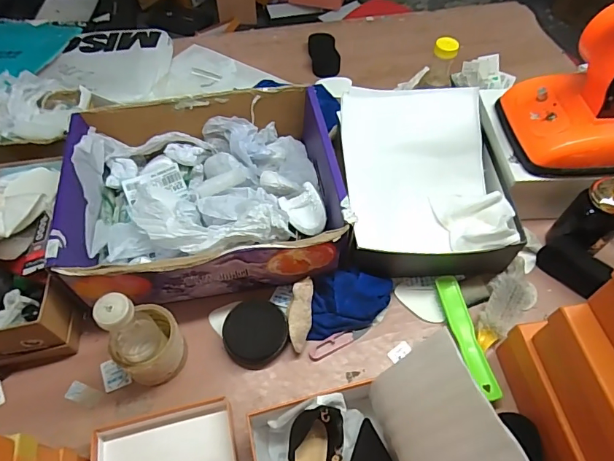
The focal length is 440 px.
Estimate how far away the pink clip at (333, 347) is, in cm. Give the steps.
Opposite edges: (308, 356), (353, 334)
True span across the line of sight ≈ 7.4 cm
Span in pixels = √((353 - 308)² + (356 - 334)²) = 50 px
Distance = focal length · true span / span in pixels = 440 · 7.4 / 50 = 65.1 cm
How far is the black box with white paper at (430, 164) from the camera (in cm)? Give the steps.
Opposite edges: (432, 89), (432, 276)
True span across the line of sight ≈ 31.6 cm
Span in pixels = 276 - 89 = 187 px
Distance = focal length · true span / span in pixels = 440 · 31.6 / 187 = 74.4 cm
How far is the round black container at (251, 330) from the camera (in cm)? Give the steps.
Opposite edges: (255, 299), (255, 369)
True span across the line of sight ≈ 10.3 cm
Span in pixels = 369 - 299 = 70 px
Distance = focal length · true span / span in pixels = 440 · 10.3 / 70 = 64.7 cm
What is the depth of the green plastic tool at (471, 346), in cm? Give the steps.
Opposite edges: (441, 276), (492, 402)
True span across the line of sight ≈ 19.8 cm
Span in pixels = √((492 - 441)² + (402 - 276)²) = 136 px
Distance = focal length · true span / span in pixels = 440 · 19.8 / 136 = 64.1 cm
